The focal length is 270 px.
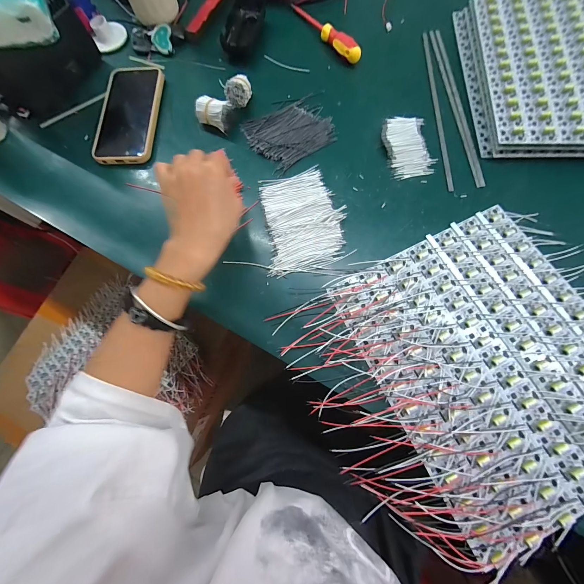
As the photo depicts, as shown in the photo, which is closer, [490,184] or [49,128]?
[490,184]

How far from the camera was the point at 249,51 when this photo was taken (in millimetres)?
431

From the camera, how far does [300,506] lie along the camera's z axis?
0.842ft

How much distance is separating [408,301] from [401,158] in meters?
0.200

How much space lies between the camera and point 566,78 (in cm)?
35.8

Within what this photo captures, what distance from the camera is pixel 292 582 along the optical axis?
0.193 meters

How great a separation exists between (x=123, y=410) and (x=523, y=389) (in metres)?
0.391

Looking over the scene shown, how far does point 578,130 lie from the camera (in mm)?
333

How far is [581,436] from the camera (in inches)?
10.05

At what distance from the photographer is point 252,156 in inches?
14.79

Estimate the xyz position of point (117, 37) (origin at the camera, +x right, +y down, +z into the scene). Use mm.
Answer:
(-287, -418, 442)

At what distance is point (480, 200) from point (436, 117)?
0.473 feet

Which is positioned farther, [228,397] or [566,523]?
[228,397]

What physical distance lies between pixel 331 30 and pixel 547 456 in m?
0.620

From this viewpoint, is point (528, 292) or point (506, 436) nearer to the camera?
point (506, 436)

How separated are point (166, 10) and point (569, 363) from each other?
744 millimetres

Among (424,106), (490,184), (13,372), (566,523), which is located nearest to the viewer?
(566,523)

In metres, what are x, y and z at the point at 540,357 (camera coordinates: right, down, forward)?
(0.255, 0.067, 0.276)

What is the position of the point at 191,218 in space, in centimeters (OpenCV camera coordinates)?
(-9.3, -6.8, 24.9)

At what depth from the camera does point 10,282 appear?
0.847 metres

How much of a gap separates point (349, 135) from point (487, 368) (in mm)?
342

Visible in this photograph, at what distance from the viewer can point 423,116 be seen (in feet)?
1.269

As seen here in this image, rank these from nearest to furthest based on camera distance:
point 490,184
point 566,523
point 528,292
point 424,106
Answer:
point 566,523 < point 528,292 < point 490,184 < point 424,106
